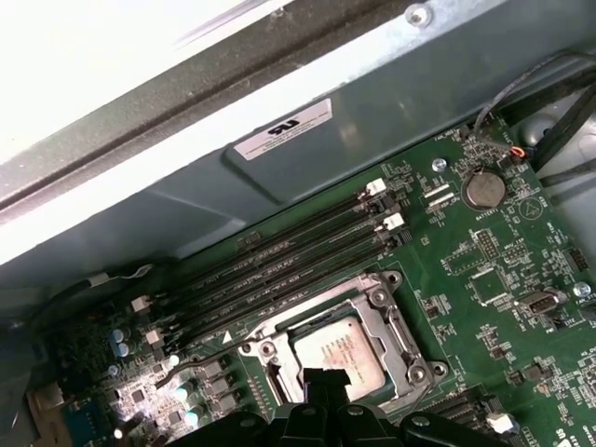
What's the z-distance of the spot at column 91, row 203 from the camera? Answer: Somewhere near 7.2 cm.
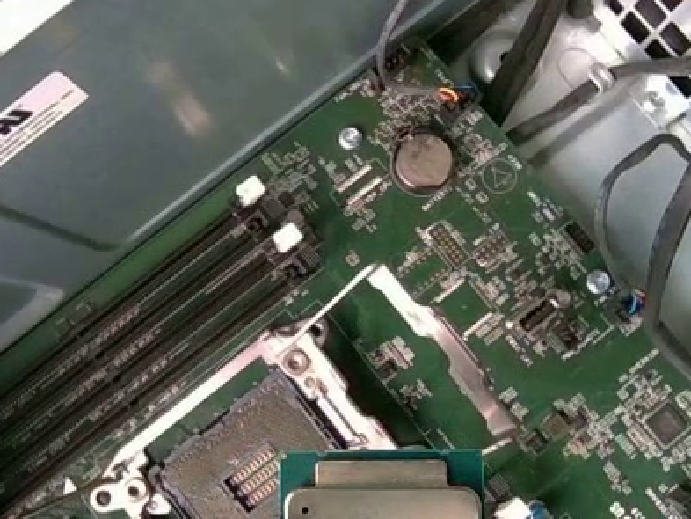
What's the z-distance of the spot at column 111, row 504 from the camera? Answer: Somewhere near 23.8 cm.
